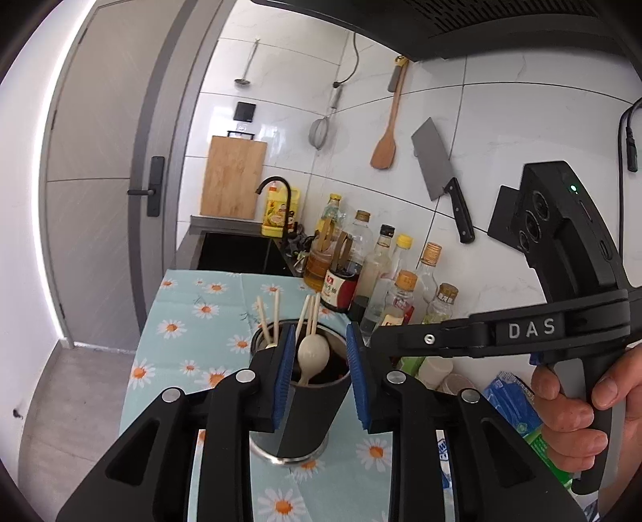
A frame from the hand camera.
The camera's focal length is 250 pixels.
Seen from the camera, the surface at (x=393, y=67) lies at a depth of 565 millimetres.
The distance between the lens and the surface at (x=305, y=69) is 883 millimetres.
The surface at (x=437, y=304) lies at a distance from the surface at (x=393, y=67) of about 717 millimetres.
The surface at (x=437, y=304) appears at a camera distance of 381 millimetres.
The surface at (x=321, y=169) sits 1023 millimetres from the camera.
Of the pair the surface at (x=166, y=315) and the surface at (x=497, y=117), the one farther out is the surface at (x=166, y=315).
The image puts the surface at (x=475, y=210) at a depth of 371 millimetres.
